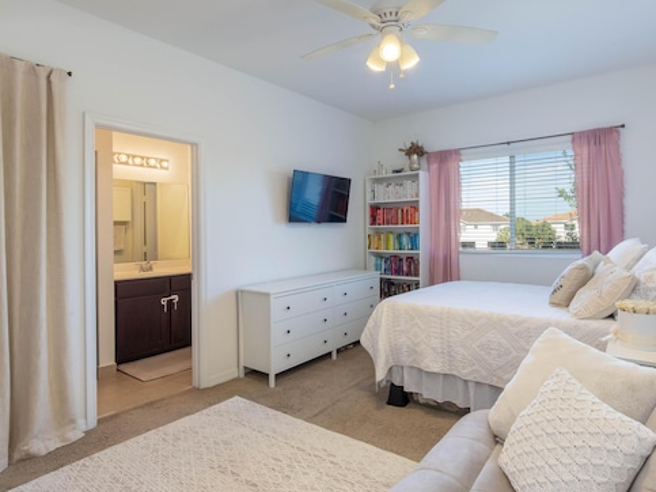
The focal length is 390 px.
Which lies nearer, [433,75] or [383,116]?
[433,75]

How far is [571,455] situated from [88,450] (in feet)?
8.48

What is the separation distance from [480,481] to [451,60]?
3104mm

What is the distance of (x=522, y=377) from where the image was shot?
1.38m

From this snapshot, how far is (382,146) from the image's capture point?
5136mm

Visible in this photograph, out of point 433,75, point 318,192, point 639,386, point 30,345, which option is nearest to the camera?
point 639,386

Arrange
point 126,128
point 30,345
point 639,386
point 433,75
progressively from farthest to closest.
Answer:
point 433,75 → point 126,128 → point 30,345 → point 639,386

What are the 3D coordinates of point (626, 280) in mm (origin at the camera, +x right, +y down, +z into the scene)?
(1686, 195, 2102)

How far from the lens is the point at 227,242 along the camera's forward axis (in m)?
3.55

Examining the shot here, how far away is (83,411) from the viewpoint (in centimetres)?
272

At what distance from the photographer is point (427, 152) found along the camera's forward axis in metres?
4.65

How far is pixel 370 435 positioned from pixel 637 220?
10.1 ft

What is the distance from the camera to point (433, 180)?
15.0 feet

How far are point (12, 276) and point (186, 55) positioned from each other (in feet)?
6.55

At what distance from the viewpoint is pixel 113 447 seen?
2453 millimetres

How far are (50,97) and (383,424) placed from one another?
9.53 ft

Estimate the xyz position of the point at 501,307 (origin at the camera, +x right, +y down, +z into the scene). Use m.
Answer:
(1.17, 0.41, 2.56)

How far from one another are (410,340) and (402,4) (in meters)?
2.09

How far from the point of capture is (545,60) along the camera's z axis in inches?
125

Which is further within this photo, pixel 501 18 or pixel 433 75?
pixel 433 75

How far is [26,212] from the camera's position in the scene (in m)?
2.43

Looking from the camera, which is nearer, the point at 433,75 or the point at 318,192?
the point at 433,75

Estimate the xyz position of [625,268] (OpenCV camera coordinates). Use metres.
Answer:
(2.00, 0.15, 2.51)
